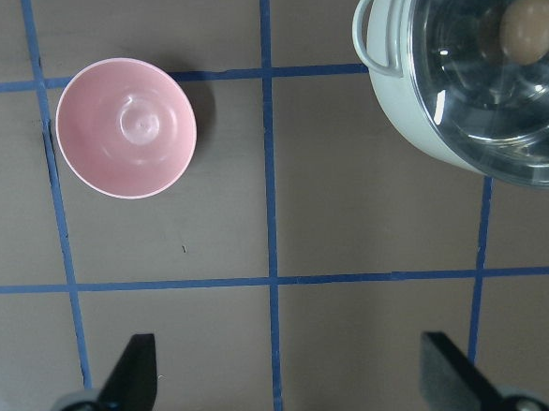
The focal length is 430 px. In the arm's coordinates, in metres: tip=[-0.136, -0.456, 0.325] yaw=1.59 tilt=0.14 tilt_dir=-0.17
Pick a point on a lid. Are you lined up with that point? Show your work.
Lid: pixel (479, 22)
Going straight down, the gripper lands at: (270, 169)
Error right in the image ≈ 0.184 m
Error up in the image ≈ 0.143 m
Image right, in the arm's axes = (cos(yaw), sin(yaw)) = (cos(1.59), sin(1.59)) = (-0.019, 1.000)
Image up, in the arm's axes = (-sin(yaw), cos(yaw)) = (-1.000, -0.019)
Move = error right × image right + error up × image up = 0.184 × (-0.019, 1.000) + 0.143 × (-1.000, -0.019) = (-0.146, 0.181) m
Goal = tip + move = (-0.136, -0.456) + (-0.146, 0.181) = (-0.282, -0.275) m
Length of the move = √((-0.146)² + 0.181²) = 0.233 m
Lined up (within 0.02 m)? 0.233 ≥ 0.02, so no
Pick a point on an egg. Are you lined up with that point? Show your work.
Egg: pixel (525, 22)
Going straight down, the gripper lands at: (270, 169)
Error right in the image ≈ 0.213 m
Error up in the image ≈ 0.142 m
Image right, in the arm's axes = (cos(yaw), sin(yaw)) = (cos(1.59), sin(1.59)) = (-0.019, 1.000)
Image up, in the arm's axes = (-sin(yaw), cos(yaw)) = (-1.000, -0.019)
Move = error right × image right + error up × image up = 0.213 × (-0.019, 1.000) + 0.142 × (-1.000, -0.019) = (-0.146, 0.210) m
Goal = tip + move = (-0.136, -0.456) + (-0.146, 0.210) = (-0.282, -0.246) m
Length of the move = √((-0.146)² + 0.210²) = 0.256 m
Lined up (within 0.02 m)? 0.256 ≥ 0.02, so no
